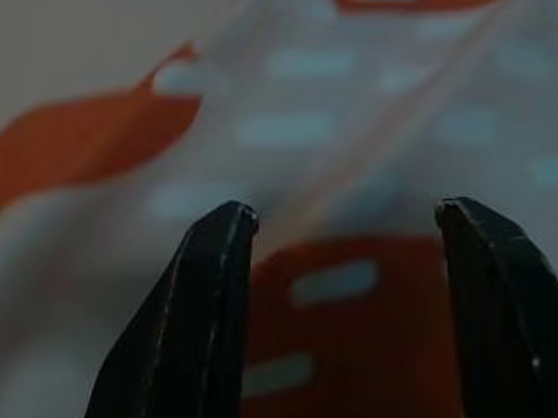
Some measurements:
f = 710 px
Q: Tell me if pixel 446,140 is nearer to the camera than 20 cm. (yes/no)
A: Yes.
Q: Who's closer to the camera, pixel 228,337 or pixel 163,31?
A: The closer one is pixel 228,337.
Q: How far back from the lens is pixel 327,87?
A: I'd say 14.5 cm.
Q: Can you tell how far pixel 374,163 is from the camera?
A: The depth is 11.6 cm.
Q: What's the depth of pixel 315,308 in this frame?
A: That's 12.0 cm.
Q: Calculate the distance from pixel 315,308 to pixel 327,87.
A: It comes to 4.8 cm.
